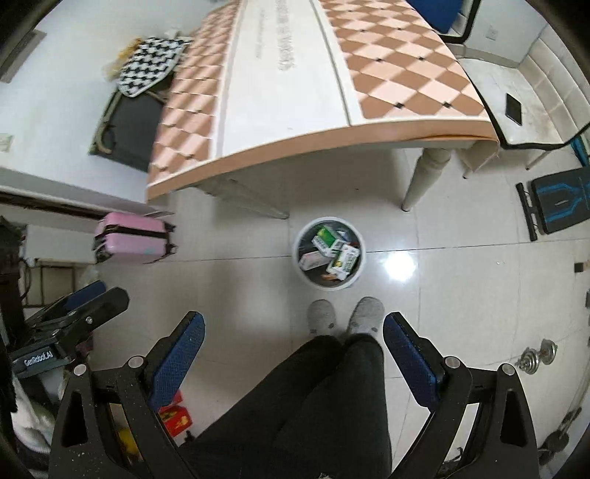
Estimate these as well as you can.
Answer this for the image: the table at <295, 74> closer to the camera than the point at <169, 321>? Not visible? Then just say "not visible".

Yes.

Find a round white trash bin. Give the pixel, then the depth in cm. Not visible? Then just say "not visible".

<332, 255>, 77.8 cm

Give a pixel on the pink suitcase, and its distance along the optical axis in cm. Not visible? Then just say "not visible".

<133, 238>, 99.6 cm

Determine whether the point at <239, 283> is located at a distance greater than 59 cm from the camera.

Yes.

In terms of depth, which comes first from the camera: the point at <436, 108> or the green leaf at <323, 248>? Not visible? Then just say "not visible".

not visible

